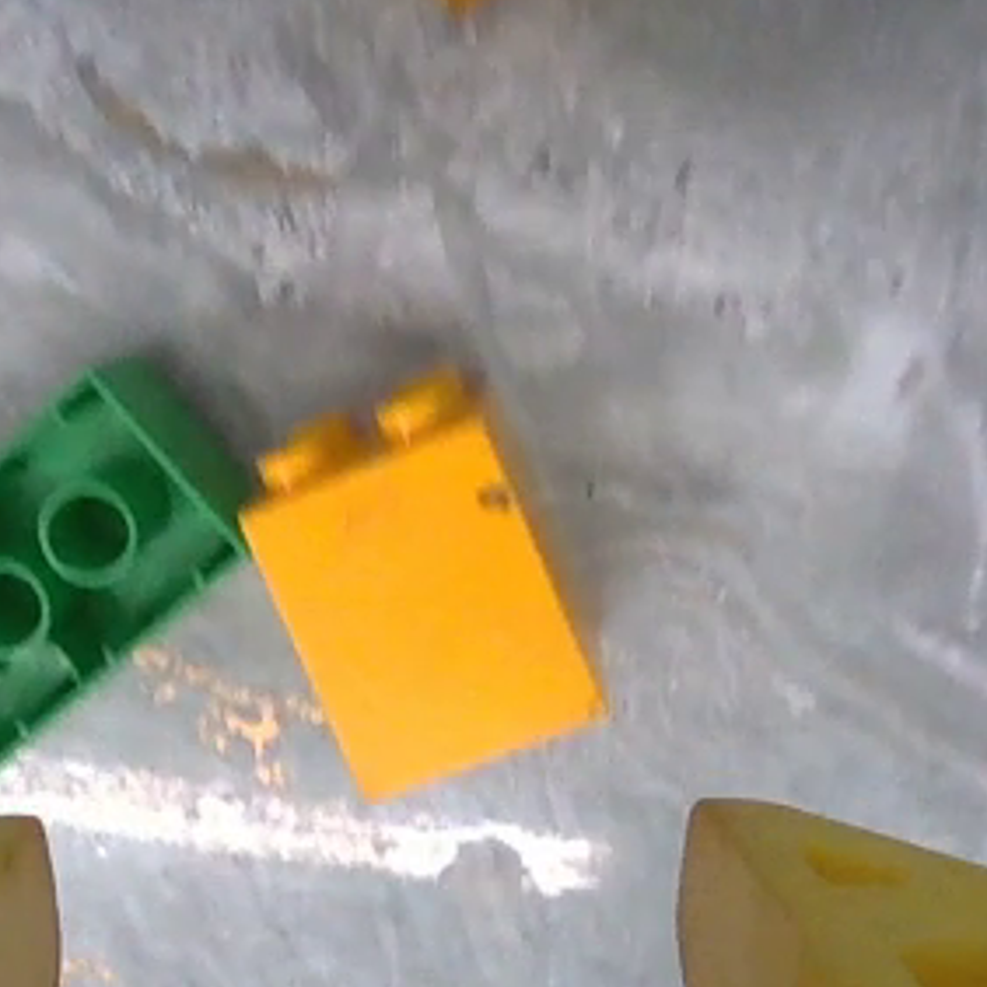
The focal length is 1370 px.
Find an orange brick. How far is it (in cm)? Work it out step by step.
Position in the image: (421, 586)
Edges: (345, 420), (483, 760)
Size in pixels = sqrt((483 - 345)^2 + (760 - 420)^2) = 367 px
Physical size ≈ 4.6 cm
Distance from the camera = focal length * physical size / size in pixels = 1370 * 4.6 / 367 = 17.2 cm
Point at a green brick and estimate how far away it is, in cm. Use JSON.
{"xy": [8, 586], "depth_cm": 18.7}
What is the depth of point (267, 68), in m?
0.187
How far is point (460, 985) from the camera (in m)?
0.199
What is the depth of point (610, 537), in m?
0.188
